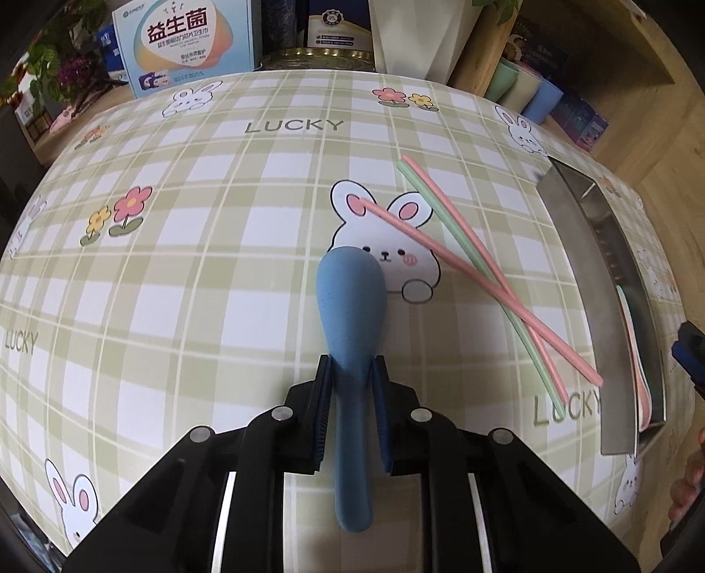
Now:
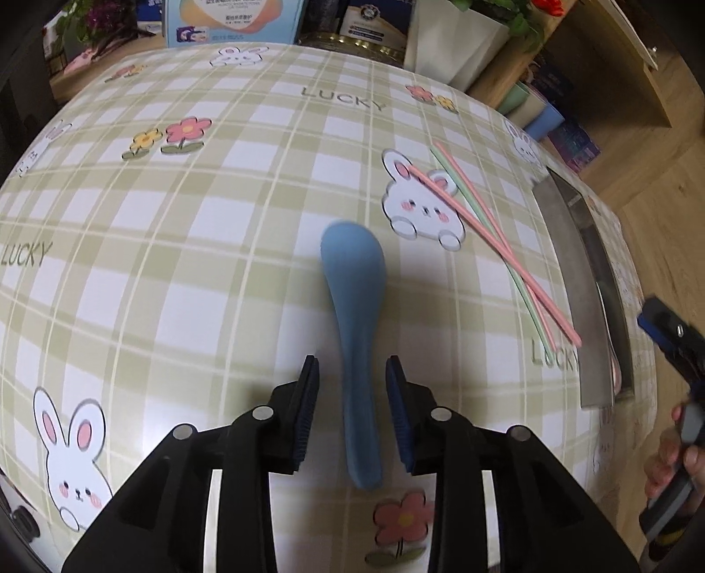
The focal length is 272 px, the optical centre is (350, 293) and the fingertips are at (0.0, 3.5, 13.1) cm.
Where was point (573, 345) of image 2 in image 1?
[592, 384]
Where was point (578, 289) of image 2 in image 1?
[598, 313]
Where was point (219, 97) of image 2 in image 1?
[162, 156]
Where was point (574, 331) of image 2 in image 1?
[593, 368]
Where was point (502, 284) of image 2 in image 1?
[494, 334]
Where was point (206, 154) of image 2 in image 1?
[145, 232]
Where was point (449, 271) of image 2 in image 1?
[414, 334]
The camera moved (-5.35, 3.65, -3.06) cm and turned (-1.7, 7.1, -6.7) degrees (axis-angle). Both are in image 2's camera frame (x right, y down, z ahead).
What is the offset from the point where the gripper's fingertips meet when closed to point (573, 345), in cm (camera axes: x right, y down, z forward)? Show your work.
Same point in image 1: (592, 384)
Lens distortion: noticeable, but triangulation still works here
Without the rotation = (592, 384) rotated by (1.7, -7.1, 6.7) degrees = (525, 390)
Shift in x = 525 − 573 = -48 px
Pixels from centre = 525 − 350 = 175 px
Depth = (focal length × move right − pixels from centre × move ahead) ÷ shift = (272 × (-5.35) − 175 × (-3.06)) ÷ (-48) = (-1455.2 − (-535.5)) ÷ (-48) = -919.7 ÷ (-48) = 19.2 cm
Right of the camera ≈ 21.4 cm
Down from the camera ≈ 5.0 cm
Offset = (right, down, depth) − fingertips = (21.4, 5.0, 19.2) − (0.0, 3.5, 13.1) = (21.4, 1.5, 6.1) cm
Between the fingers? no
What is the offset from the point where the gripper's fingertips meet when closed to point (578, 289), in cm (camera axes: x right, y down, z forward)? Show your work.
Same point in image 1: (598, 313)
Lens distortion: too large to triangulate
Depth by eye ≈ 20.3 cm
Right of the camera ≈ 23.1 cm
Down from the camera ≈ -0.4 cm
Offset = (right, down, depth) − fingertips = (23.1, -0.4, 20.3) − (0.0, 3.5, 13.1) = (23.1, -3.9, 7.2) cm
Between the fingers? no
